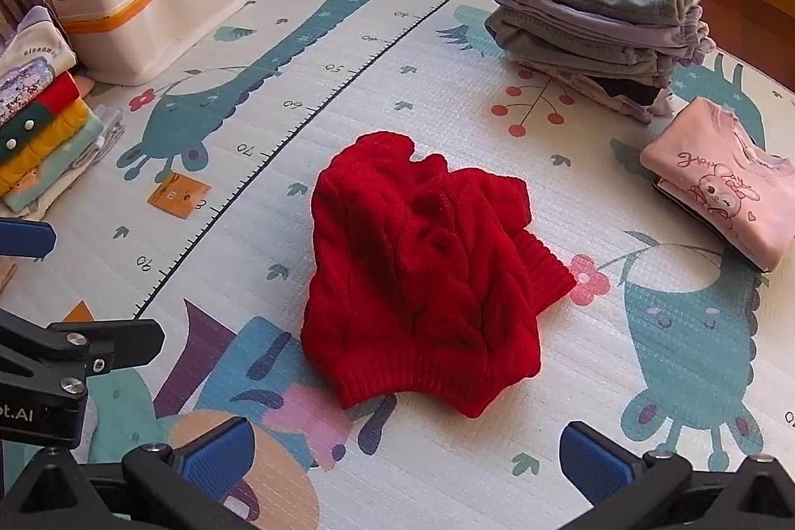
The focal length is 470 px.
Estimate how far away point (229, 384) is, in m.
0.43
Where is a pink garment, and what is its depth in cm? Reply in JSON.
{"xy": [759, 202], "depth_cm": 41.2}
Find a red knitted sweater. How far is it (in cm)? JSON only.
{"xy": [428, 290], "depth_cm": 38.3}
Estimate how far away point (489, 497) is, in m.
0.38
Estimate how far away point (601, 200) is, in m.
0.51
